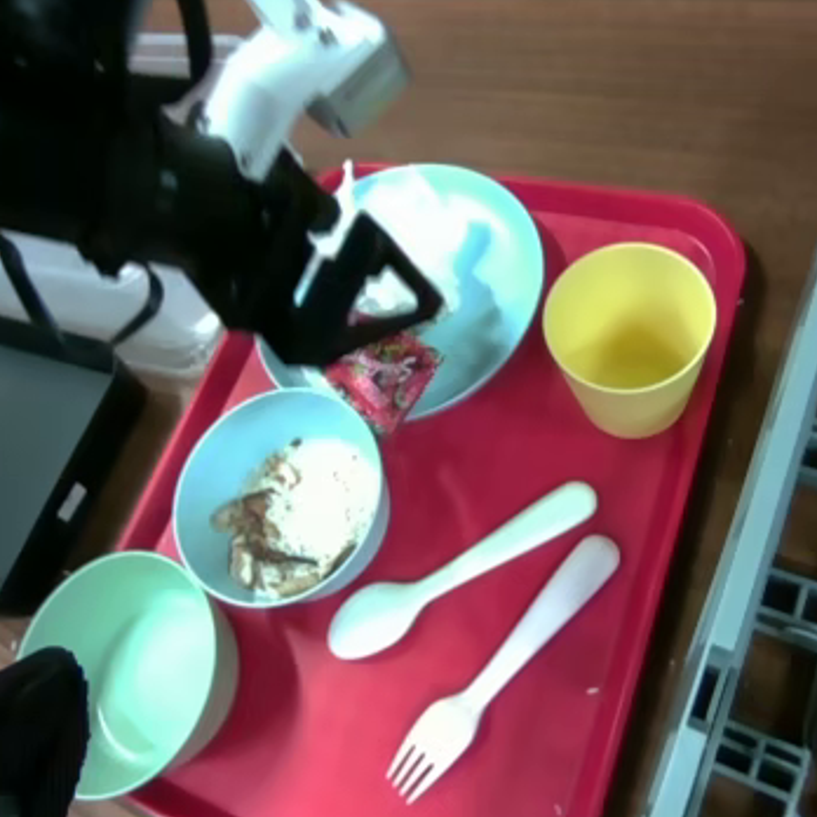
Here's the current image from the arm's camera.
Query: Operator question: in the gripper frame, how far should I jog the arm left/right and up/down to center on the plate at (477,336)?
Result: right 0.7 inches, down 3.1 inches
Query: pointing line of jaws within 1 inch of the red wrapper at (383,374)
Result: no
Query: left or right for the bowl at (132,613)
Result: left
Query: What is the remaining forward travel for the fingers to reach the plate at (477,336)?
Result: ~14.1 inches
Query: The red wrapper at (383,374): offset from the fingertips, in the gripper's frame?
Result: left 1.4 inches, down 3.4 inches, forward 12.5 inches
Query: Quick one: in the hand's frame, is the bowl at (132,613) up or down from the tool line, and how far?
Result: down 8.4 inches
